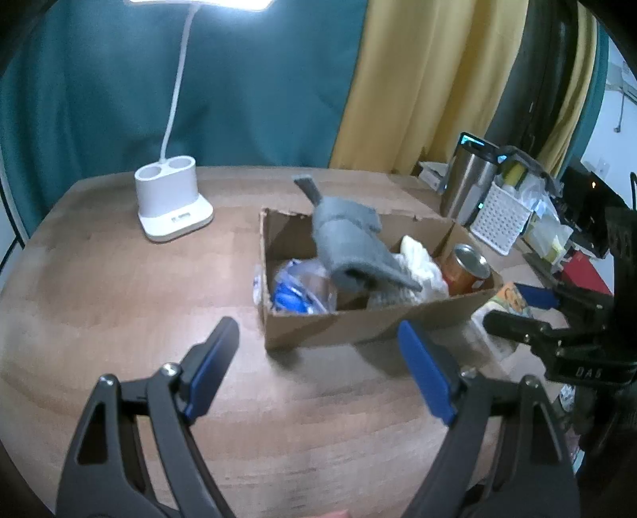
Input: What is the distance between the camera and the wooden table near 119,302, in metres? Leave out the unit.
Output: 0.189
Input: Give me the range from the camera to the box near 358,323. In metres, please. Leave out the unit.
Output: 0.180
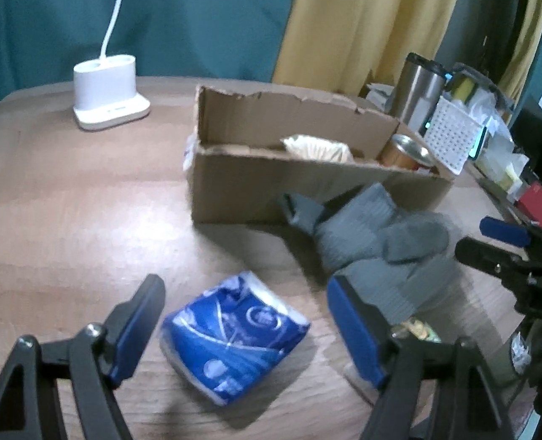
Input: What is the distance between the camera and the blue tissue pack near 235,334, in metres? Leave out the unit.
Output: 0.124
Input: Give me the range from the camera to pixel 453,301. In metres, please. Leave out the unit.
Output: 0.195
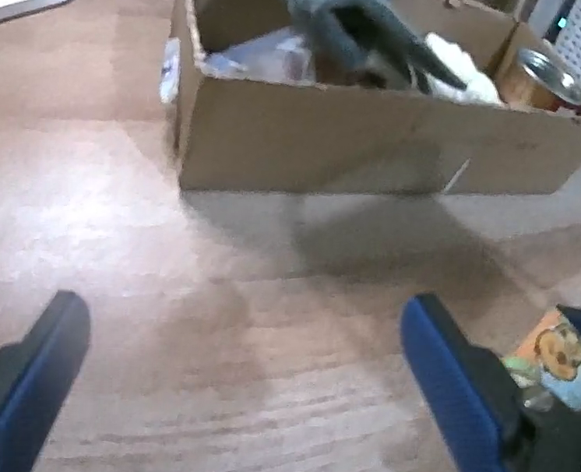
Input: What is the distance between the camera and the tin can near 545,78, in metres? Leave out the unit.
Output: 0.253
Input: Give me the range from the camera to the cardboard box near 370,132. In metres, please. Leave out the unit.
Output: 0.200
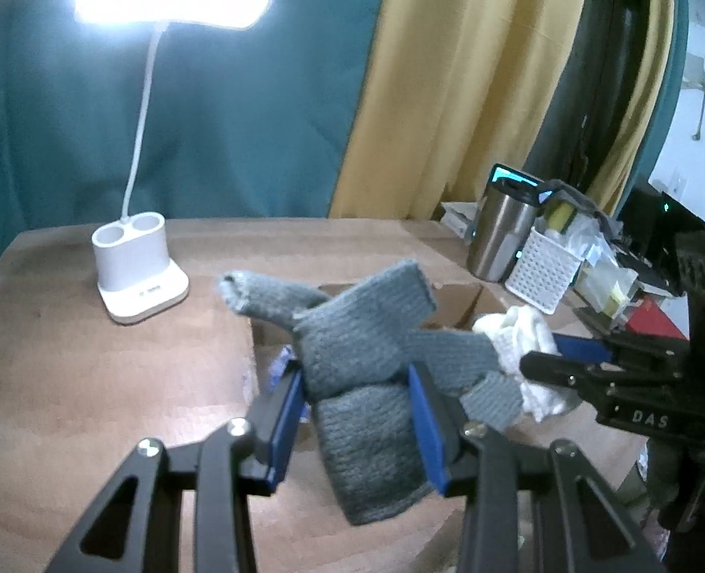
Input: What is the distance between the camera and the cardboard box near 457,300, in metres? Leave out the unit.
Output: 0.332
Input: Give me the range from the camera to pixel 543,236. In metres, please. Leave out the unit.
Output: 0.401
